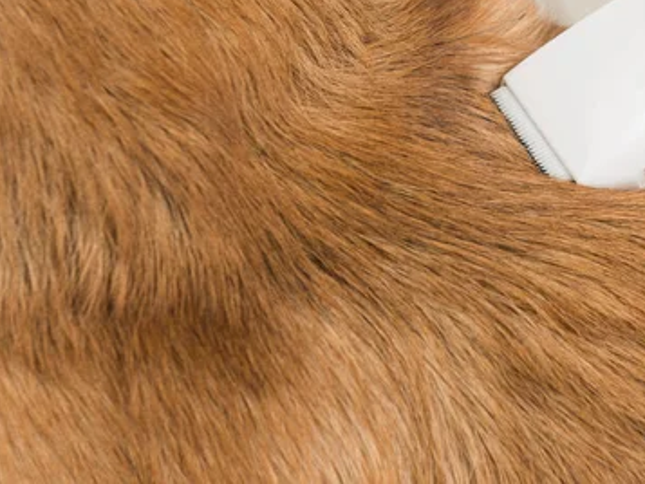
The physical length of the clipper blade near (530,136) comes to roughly 4 cm.
